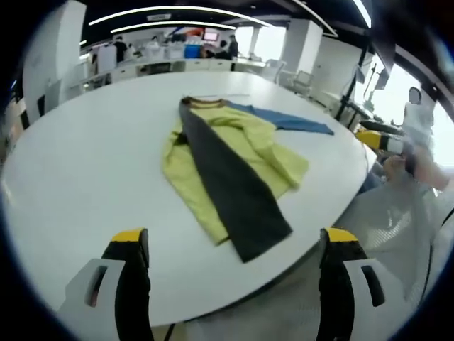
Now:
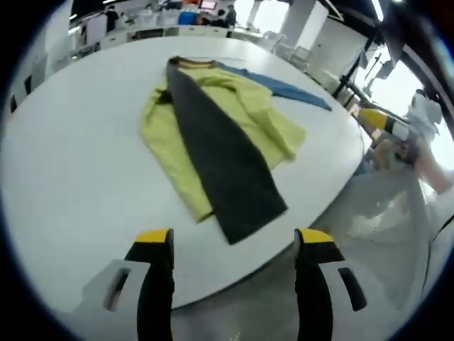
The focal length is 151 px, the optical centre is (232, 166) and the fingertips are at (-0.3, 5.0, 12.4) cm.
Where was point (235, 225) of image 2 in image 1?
[247, 247]
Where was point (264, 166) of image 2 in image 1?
[270, 197]
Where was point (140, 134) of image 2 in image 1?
[161, 172]
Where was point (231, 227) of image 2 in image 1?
[244, 249]
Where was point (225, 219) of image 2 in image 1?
[239, 242]
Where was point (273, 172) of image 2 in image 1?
[279, 201]
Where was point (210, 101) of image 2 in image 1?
[220, 142]
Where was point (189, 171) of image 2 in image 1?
[206, 204]
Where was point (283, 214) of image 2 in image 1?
[288, 237]
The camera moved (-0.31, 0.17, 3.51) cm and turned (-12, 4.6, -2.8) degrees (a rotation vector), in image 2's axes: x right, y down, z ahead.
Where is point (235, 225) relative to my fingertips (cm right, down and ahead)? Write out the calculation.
Match in image 1: (247, 247)
Lens distortion: too large to triangulate
Depth ≈ 15.2 cm
Right of the camera ≈ 0.2 cm
Down from the camera ≈ 6.3 cm
From the fingertips = (right, down, depth) - fingertips = (0.2, 6.3, 15.2) - (-0.3, 5.0, 12.4) = (0.5, 1.3, 2.8) cm
Between the fingers? no
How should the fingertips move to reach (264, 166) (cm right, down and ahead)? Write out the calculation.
Match in image 1: (270, 197)
Lens distortion: small
Without the rotation = (270, 197) rotated by (12, -4.6, 2.8) degrees = (256, 166)
Parallax in x = 256 - 264 = -8 px, too small to triangulate
Depth ≈ 20.7 cm
Right of the camera = (x - centre x) * depth / focal length = (264 - 232) * 20.7 / 151 = 4.4 cm
Down from the camera = (y - centre y) * depth / focal length = (166 - 166) * 20.7 / 151 = 0.0 cm
From the fingertips = (right, down, depth) - fingertips = (4.4, 0.0, 20.7) - (-0.3, 5.0, 12.4) = (4.7, -5.0, 8.3) cm
Between the fingers? no
